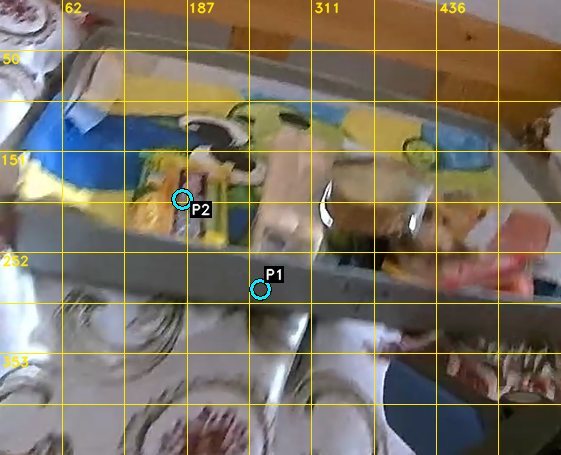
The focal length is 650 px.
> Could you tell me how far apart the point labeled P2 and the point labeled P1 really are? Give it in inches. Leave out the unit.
2.9
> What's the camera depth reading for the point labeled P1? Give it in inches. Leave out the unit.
12.1
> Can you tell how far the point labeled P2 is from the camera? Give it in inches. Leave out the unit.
13.6
